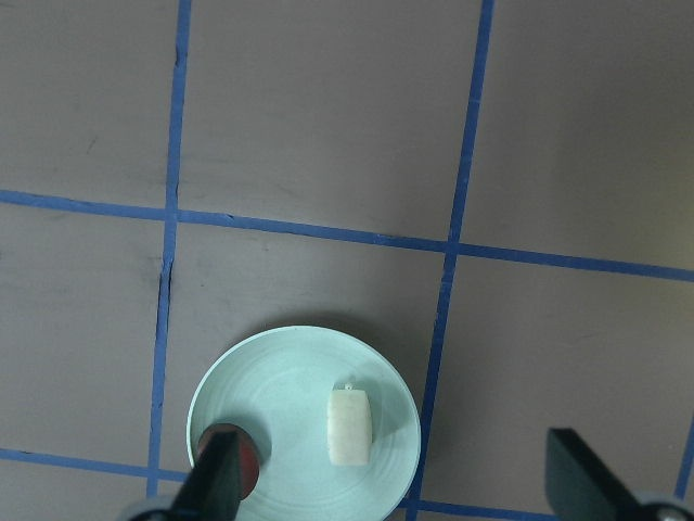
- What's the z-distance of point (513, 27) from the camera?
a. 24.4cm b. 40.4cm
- b
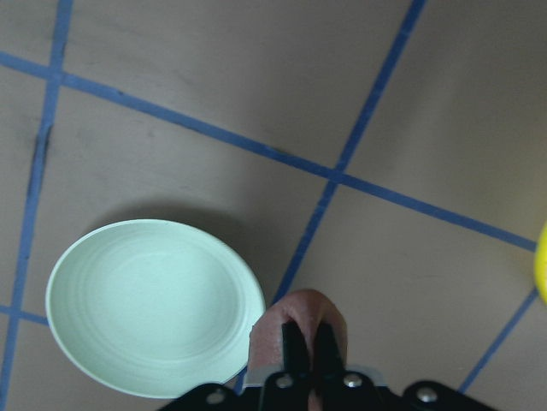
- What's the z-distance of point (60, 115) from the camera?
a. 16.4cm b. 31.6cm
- b
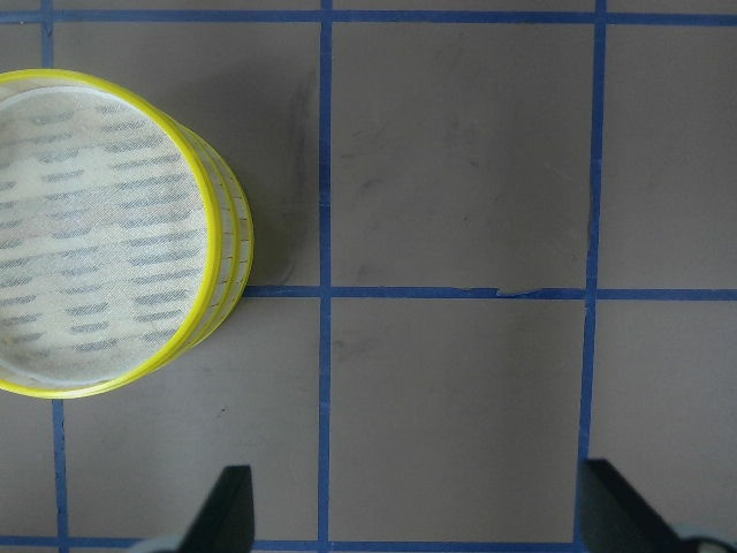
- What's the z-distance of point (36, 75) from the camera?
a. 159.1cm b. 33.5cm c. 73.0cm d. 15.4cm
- b
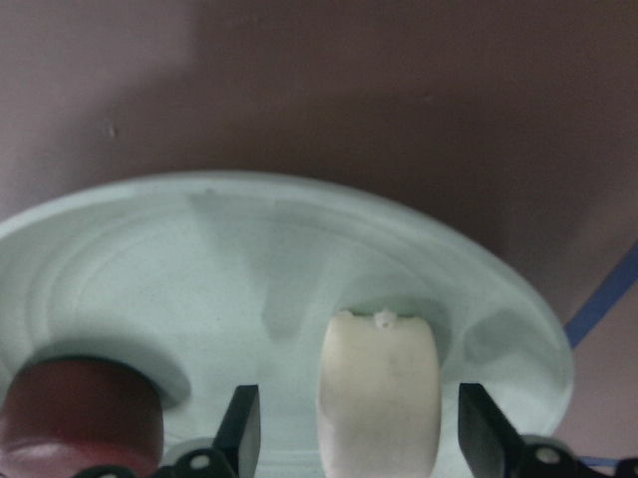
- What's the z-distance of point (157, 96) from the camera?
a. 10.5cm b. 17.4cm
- a
